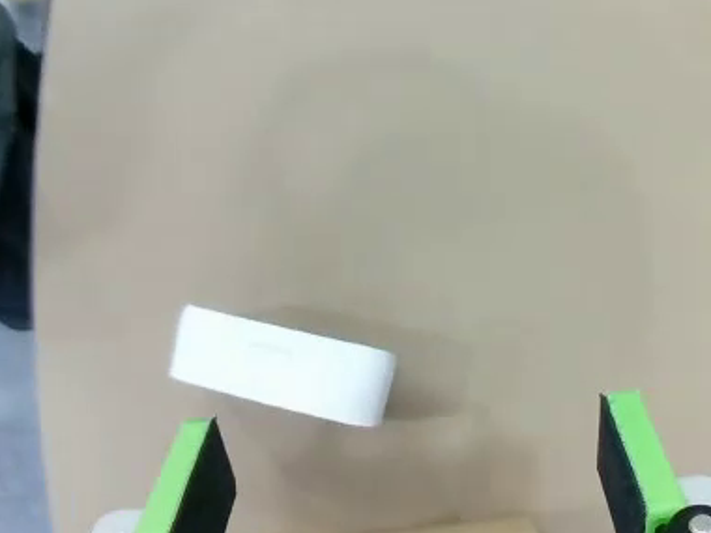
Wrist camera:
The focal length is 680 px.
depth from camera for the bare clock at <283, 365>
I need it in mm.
406 millimetres
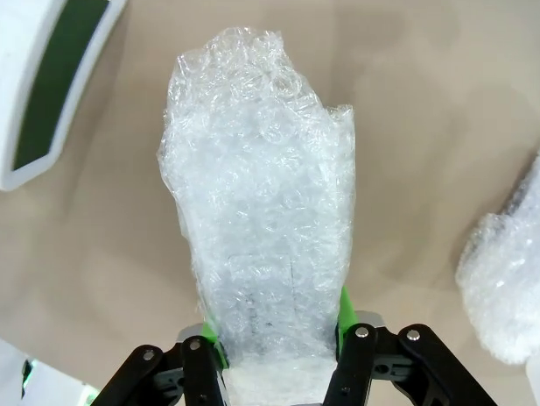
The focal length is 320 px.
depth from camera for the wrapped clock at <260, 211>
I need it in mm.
97 millimetres
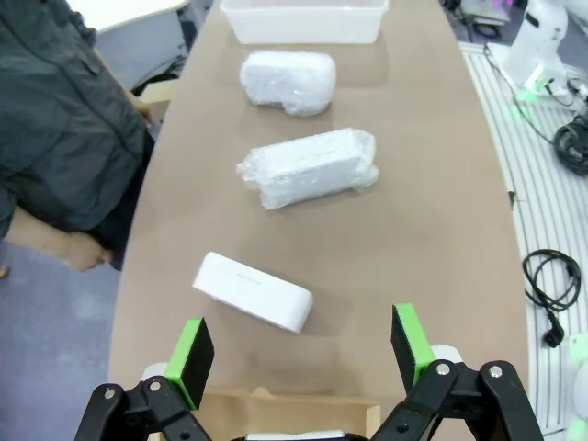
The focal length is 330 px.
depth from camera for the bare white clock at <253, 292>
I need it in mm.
364 millimetres
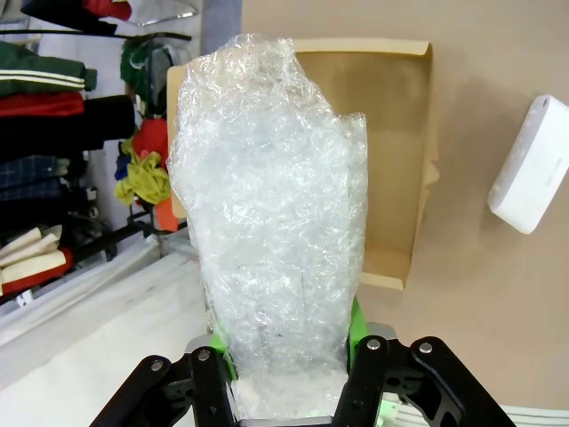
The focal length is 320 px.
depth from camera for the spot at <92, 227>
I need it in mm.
2167 millimetres
